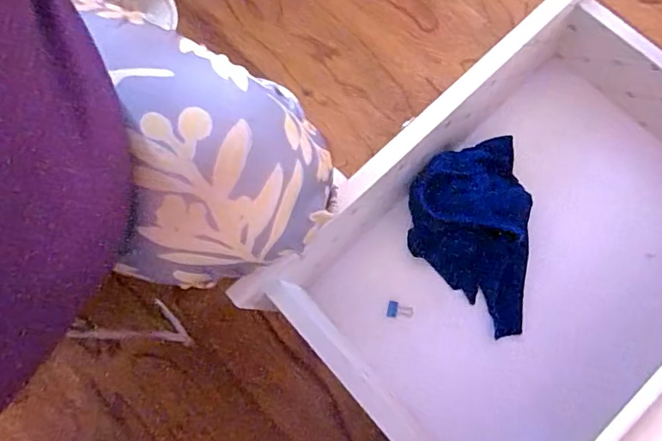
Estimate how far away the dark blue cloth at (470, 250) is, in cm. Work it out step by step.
Opposite edges: (495, 136), (495, 339)
Real span ≈ 20.0 cm
Span in the image = 339 - 136 = 203 px
Focal length ≈ 510 px
Distance from the camera = focal length · real span / span in the image = 510 · 20.0 / 203 = 50.2 cm
